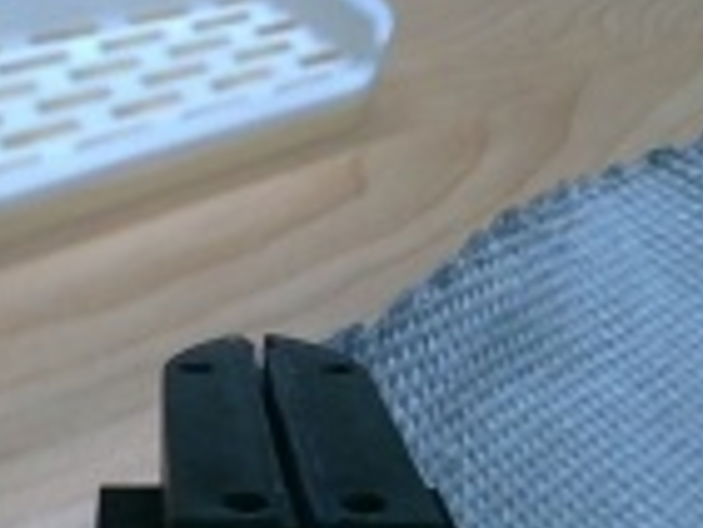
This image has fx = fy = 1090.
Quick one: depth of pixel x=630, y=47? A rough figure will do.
399mm

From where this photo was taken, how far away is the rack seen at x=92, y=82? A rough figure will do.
269mm

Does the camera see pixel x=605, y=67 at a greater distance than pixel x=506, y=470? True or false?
true

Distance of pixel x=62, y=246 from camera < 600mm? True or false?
true

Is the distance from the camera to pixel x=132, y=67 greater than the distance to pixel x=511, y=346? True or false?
true

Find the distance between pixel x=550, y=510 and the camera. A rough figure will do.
172mm

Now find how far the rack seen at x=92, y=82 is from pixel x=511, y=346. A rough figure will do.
138mm

